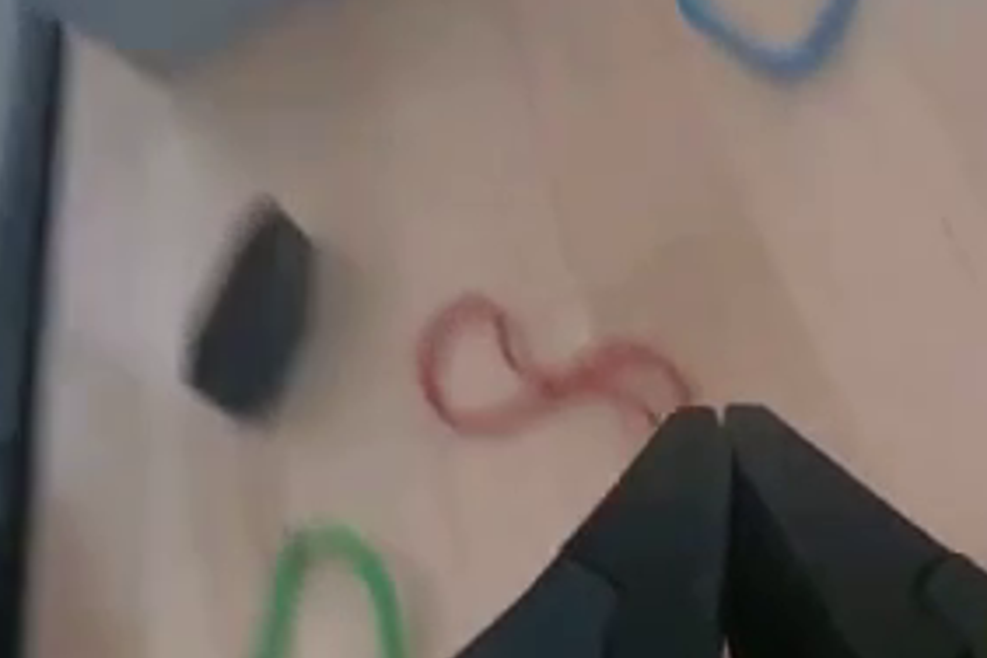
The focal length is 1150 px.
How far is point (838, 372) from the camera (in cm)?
24.0
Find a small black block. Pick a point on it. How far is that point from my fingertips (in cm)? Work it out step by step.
Where the fingertips would meet: at (728, 481), depth ≈ 10.9 cm
Small black block: at (250, 334), depth ≈ 30.5 cm
Forward = object depth - fingertip depth = 30.5 - 10.9 = 19.6 cm
Right of the fingertips ≈ -10.8 cm
Down from the fingertips ≈ -0.6 cm
Total distance = sqrt(forward^2 + right^2 + down^2) = sqrt(19.6^2 + (-10.8)^2 + (-0.6)^2) = 22.4 cm
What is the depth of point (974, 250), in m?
0.239
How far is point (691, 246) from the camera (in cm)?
27.4
